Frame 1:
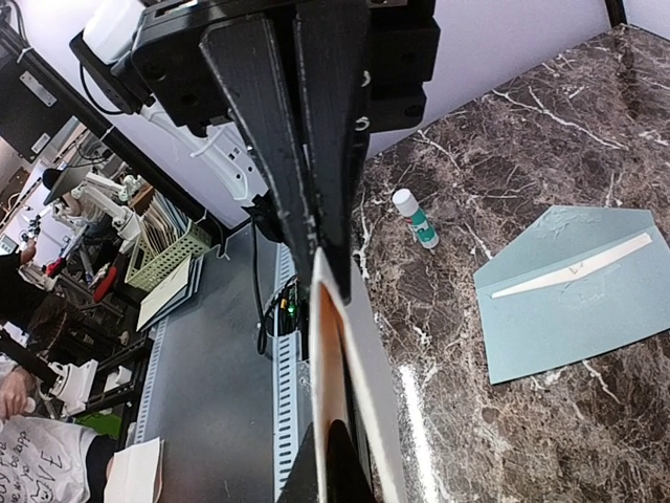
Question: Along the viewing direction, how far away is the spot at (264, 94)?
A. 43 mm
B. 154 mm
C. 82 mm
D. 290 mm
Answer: C.

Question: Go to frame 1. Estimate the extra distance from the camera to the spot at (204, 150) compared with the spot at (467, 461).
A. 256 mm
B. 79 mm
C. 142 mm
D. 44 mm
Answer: C.

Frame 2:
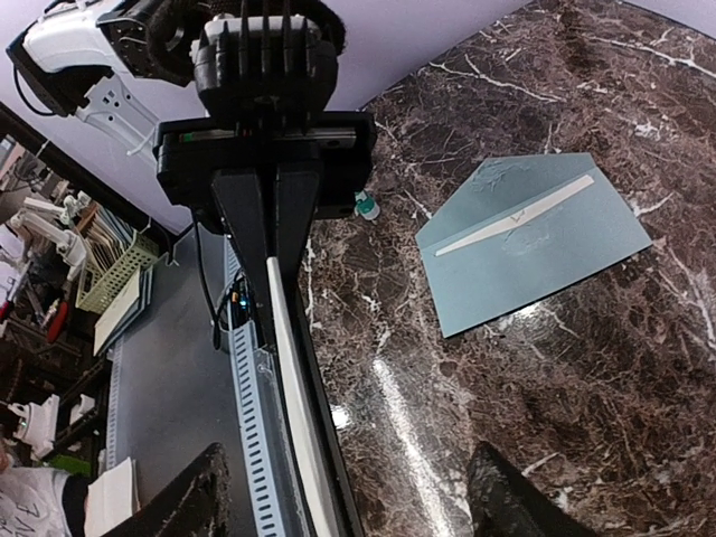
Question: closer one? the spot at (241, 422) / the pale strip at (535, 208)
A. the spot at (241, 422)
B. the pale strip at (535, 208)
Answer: B.

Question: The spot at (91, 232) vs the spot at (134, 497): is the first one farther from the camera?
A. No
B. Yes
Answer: B.

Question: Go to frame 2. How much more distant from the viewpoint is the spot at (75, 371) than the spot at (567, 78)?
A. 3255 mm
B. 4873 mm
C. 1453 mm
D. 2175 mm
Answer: D.

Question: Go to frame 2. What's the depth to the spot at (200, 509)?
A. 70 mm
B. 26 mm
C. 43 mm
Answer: A.

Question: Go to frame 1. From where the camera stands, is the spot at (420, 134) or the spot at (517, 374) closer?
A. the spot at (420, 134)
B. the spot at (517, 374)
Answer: B.

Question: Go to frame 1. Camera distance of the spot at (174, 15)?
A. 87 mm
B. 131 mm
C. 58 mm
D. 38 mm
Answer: A.

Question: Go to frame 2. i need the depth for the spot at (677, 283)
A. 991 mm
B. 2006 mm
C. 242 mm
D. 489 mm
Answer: C.

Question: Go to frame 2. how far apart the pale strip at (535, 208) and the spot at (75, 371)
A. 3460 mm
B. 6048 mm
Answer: A.

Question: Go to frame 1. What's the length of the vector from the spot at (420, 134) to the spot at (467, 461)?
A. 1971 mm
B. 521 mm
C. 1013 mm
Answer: B.

